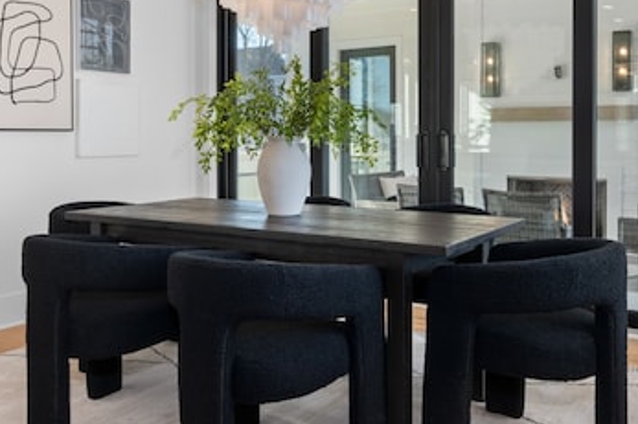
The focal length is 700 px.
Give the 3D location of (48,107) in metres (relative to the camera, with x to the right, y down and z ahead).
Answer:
(-1.60, -0.63, 4.16)

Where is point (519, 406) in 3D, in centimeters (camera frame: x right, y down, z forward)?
(74, 71, 261)

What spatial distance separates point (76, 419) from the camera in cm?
268

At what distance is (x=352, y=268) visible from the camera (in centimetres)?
202

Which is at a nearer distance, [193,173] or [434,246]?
[434,246]

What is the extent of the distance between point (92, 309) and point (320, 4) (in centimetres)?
169

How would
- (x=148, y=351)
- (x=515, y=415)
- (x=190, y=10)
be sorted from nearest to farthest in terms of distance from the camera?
(x=515, y=415) < (x=148, y=351) < (x=190, y=10)

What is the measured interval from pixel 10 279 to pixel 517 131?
304 cm

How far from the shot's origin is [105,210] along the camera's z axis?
3159mm

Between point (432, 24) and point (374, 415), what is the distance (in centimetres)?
277

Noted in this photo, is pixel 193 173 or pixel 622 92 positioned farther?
pixel 193 173

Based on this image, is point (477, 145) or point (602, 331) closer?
point (602, 331)

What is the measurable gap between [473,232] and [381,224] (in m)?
0.36

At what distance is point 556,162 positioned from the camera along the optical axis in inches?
153

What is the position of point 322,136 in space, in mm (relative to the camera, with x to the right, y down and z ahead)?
(16, -304, 2768)

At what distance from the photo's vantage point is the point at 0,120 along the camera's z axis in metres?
3.92

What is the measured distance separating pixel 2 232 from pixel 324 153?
2073 mm

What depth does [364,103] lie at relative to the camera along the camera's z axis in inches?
182

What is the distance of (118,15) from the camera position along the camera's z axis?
4.52 meters

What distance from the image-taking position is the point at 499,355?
2127 mm

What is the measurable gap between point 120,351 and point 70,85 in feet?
7.94

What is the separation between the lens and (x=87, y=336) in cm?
231

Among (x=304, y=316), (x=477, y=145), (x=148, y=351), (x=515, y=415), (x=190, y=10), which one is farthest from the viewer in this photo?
(x=190, y=10)
